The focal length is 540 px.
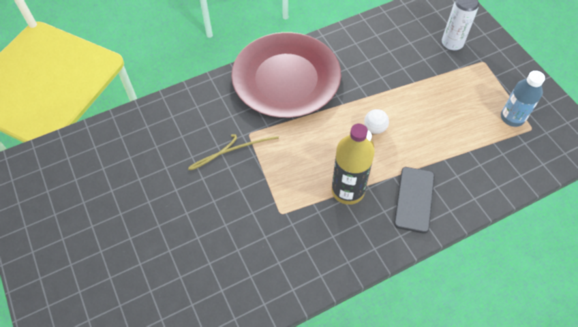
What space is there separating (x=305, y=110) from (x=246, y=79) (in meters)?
0.16

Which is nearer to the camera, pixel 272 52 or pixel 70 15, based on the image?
pixel 272 52

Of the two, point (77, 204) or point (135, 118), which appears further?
point (135, 118)

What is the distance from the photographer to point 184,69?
2488 mm

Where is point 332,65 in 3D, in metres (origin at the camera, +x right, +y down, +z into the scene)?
(0.101, -0.230, 1.269)

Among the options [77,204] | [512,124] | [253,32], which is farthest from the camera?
[253,32]

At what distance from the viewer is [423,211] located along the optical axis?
1086mm

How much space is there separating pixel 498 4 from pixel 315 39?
5.769ft

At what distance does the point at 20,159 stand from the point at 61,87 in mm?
763

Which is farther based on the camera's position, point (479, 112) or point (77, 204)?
point (479, 112)

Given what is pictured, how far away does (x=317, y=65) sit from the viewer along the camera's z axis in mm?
1283

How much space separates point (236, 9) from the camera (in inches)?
105.56

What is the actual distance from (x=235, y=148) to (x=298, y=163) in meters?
0.14

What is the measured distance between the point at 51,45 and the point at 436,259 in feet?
5.26

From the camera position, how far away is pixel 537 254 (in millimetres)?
2027

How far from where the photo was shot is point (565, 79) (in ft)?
8.03

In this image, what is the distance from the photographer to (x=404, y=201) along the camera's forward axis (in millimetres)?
1098

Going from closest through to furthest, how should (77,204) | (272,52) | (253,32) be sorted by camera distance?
(77,204) → (272,52) → (253,32)

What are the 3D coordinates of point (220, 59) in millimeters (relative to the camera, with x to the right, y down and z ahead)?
(-317, -481, 2517)

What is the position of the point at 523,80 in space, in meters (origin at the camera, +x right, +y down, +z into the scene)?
(0.483, -0.170, 1.120)

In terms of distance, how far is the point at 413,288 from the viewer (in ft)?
6.44

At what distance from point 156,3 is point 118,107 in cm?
164.4

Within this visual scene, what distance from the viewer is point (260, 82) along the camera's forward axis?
1.26m
